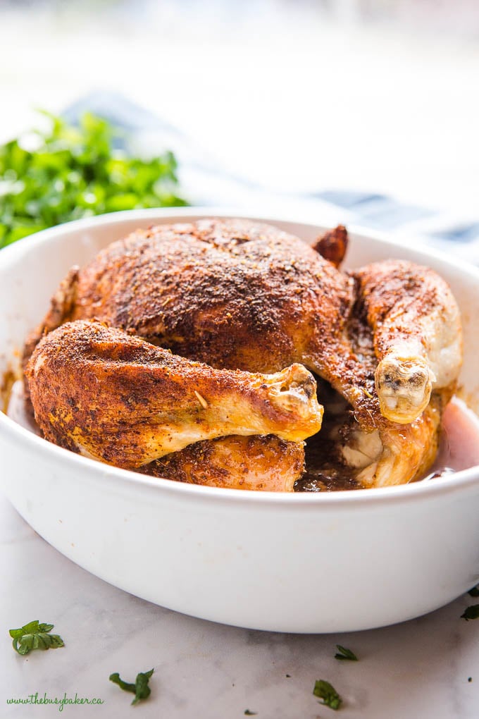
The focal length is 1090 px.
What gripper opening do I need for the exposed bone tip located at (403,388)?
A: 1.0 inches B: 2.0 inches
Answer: A
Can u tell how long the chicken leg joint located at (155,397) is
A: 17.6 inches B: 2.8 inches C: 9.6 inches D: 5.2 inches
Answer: D
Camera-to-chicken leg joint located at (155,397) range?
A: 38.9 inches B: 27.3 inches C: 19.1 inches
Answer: C
